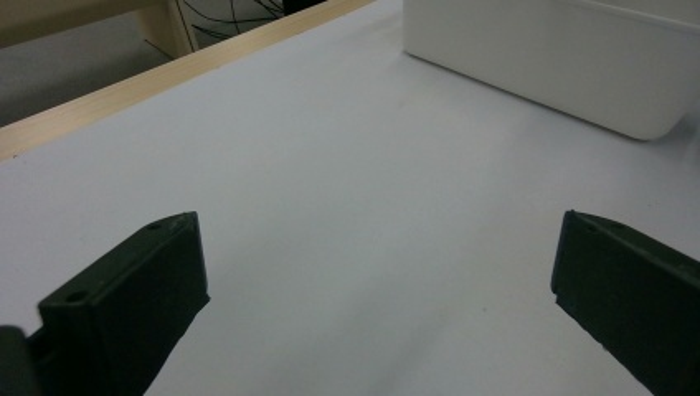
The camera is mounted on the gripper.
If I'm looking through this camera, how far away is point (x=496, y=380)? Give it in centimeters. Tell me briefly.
The distance between the lens and point (x=496, y=380) is 18.4 cm.
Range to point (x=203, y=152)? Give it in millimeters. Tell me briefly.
The z-distance from the camera to point (x=203, y=152) is 305 mm.
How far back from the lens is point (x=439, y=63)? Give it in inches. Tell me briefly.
The distance between the lens and point (x=439, y=63) is 15.0 in.
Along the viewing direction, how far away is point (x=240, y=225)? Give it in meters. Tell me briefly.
Point (x=240, y=225) appears at a camera distance of 0.252 m.
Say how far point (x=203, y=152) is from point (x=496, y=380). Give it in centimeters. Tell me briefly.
distance from point (x=203, y=152) to point (x=496, y=380) is roughly 26.9 cm
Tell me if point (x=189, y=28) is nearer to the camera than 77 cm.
No.
